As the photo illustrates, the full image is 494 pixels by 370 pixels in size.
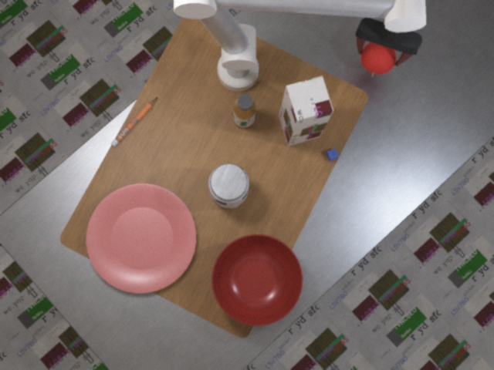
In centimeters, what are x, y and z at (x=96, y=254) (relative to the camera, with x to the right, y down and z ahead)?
(-31.0, 14.4, 152.4)

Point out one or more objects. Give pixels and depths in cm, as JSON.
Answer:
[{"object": "jar", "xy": [228, 186], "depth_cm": 145.3}, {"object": "bottle", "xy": [244, 112], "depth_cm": 147.2}]

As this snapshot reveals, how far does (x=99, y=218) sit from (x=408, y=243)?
3.436 ft

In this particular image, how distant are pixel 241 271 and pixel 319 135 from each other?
331mm

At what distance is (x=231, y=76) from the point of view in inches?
61.57

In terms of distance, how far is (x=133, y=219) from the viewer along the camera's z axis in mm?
1546

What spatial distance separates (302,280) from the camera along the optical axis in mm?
1475

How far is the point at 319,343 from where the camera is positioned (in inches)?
85.10

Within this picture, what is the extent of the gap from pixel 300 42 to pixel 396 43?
308 mm

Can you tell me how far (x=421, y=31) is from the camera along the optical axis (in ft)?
5.34

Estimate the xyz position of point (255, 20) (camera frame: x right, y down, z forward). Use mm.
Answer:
(18, -363, 1625)

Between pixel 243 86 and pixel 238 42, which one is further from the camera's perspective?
pixel 243 86

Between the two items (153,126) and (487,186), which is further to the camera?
(487,186)

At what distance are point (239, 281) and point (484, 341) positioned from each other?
99.4 centimetres

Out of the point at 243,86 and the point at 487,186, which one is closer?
the point at 243,86

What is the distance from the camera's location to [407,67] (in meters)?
1.61

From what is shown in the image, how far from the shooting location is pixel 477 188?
2.24 meters

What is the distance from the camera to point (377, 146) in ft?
5.20
